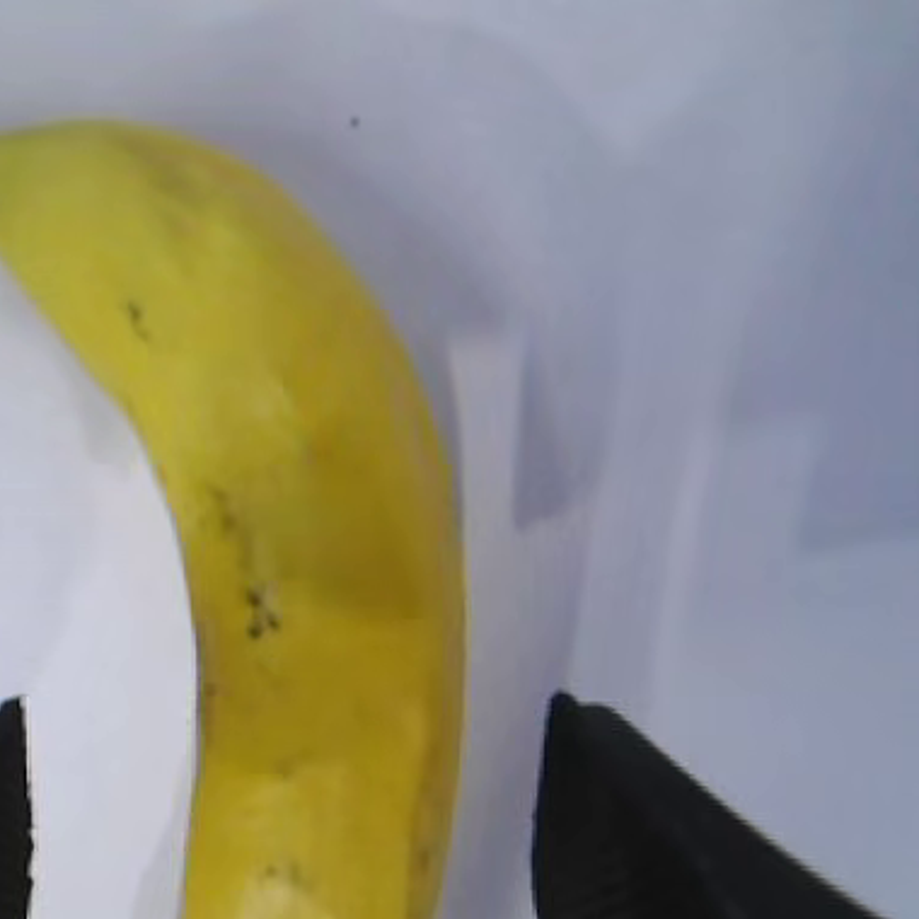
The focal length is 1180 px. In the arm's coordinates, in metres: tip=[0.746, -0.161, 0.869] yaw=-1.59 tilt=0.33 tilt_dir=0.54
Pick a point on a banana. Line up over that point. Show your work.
Banana: at (296, 656)
Where the gripper would land: (289, 758)
Error right in the picture: about 0.001 m
Error up in the picture: about 0.011 m
Picture right, in the arm's axes = (cos(yaw), sin(yaw)) = (cos(-1.59), sin(-1.59)) = (-0.019, -1.000)
Picture up, in the arm's axes = (-sin(yaw), cos(yaw)) = (1.000, -0.019)
Move = error right * picture right + error up * picture up = 0.001 * (-0.019, -1.000) + 0.011 * (1.000, -0.019) = (0.011, -0.001) m
New position = tip + move = (0.746, -0.161) + (0.011, -0.001) = (0.757, -0.162) m
Distance to move = sqrt(0.011^2 + (-0.001)^2) = 0.011 m
Lined up before the move (within 0.02 m)? 0.011 < 0.02, so yes
